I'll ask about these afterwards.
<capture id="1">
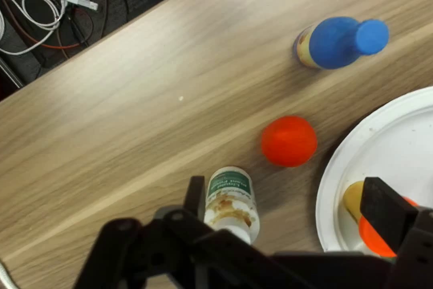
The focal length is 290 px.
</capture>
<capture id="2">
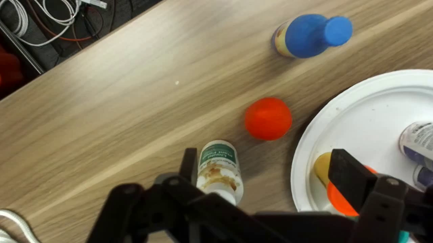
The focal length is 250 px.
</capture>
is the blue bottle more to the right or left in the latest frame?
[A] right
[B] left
A
